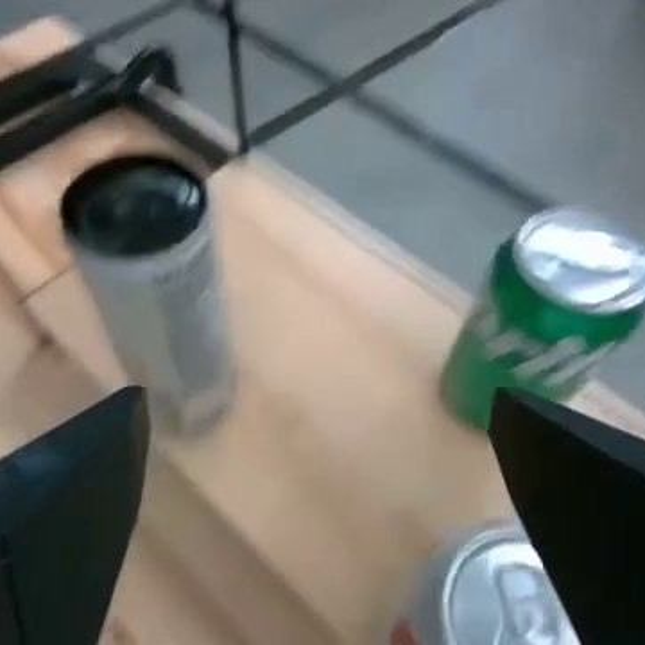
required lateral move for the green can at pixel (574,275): Right
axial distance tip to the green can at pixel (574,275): 12.9 cm
